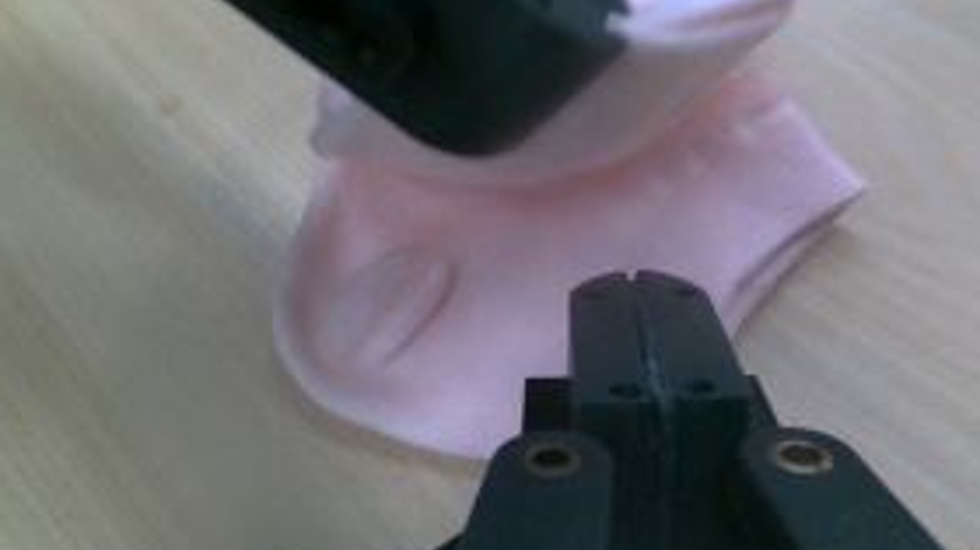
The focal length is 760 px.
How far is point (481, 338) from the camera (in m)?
0.109
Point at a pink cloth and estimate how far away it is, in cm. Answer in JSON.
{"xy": [677, 176], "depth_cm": 12.6}
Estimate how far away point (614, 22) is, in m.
0.080
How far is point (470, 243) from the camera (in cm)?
12.1
